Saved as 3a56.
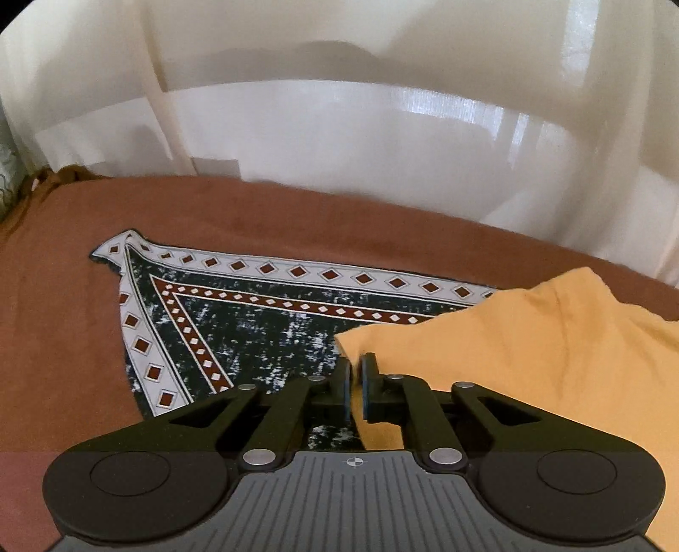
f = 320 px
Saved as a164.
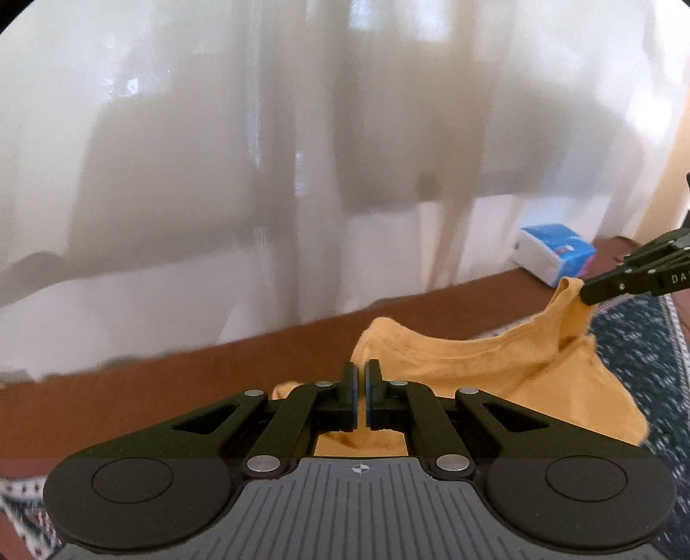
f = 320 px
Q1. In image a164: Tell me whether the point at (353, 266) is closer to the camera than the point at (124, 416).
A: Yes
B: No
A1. B

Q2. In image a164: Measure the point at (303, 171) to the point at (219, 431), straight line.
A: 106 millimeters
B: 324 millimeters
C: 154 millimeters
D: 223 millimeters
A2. D

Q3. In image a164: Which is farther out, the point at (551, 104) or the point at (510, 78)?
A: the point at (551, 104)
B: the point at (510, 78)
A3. A

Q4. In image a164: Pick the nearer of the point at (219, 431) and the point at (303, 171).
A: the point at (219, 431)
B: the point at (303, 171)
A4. A

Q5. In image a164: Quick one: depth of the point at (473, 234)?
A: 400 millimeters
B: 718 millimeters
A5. A

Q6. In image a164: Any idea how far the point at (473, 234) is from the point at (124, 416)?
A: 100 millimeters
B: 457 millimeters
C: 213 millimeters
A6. B

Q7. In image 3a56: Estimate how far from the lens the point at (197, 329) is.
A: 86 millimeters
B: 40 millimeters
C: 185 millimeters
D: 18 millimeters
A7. C

